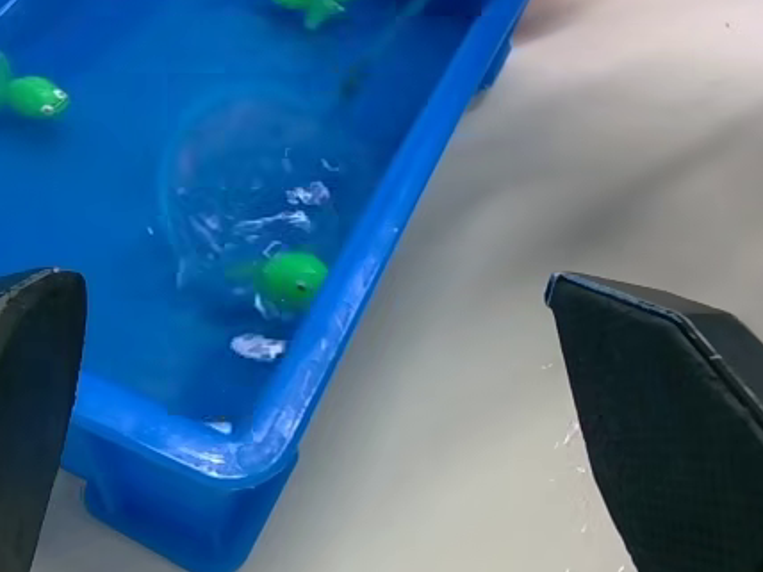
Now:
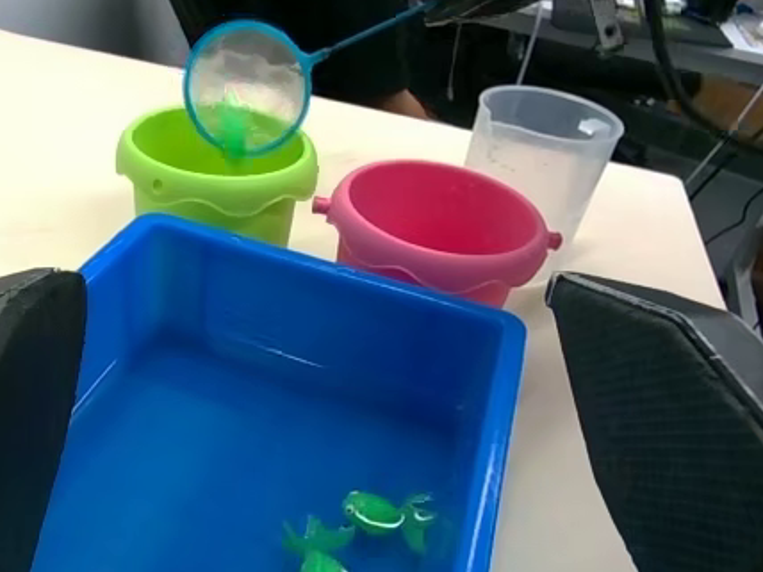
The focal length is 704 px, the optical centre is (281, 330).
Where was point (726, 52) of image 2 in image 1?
out of view
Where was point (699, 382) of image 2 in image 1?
on the gripper
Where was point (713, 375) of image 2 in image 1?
on the gripper
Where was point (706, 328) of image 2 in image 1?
on the gripper
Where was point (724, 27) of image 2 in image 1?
out of view
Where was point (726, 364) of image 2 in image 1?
on the gripper
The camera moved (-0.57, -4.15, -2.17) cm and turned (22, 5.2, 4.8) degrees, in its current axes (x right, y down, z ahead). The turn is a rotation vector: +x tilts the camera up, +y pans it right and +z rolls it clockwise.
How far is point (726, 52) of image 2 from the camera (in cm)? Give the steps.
In image 1: out of view, so can't triangulate
Depth by eye: about 92.5 cm
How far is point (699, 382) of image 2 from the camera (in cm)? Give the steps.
In image 1: it moves with the camera, so can't triangulate
Depth by eye: about 6.7 cm
